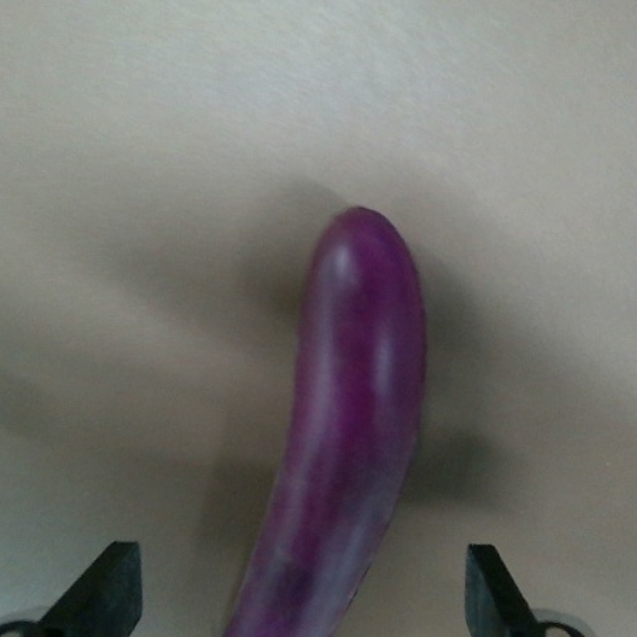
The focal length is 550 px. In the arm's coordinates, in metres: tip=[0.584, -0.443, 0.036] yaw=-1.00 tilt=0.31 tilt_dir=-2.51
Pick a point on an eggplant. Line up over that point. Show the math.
Eggplant: pixel (343, 442)
Where the gripper would land: (306, 540)
Gap right in the image ≈ 0.013 m
Gap up in the image ≈ 0.035 m
Image right, in the arm's axes = (cos(yaw), sin(yaw)) = (cos(-1.00), sin(-1.00)) = (0.540, -0.841)
Image up, in the arm's axes = (-sin(yaw), cos(yaw)) = (0.841, 0.540)
Move = gap right × image right + gap up × image up = 0.013 × (0.540, -0.841) + 0.035 × (0.841, 0.540) = (0.036, 0.008) m
Goal = tip + move = (0.584, -0.443) + (0.036, 0.008) = (0.620, -0.435) m
Distance to move = √(0.036² + 0.008²) = 0.037 m
Lined up already (within 0.02 m)? 0.037 ≥ 0.02, so no
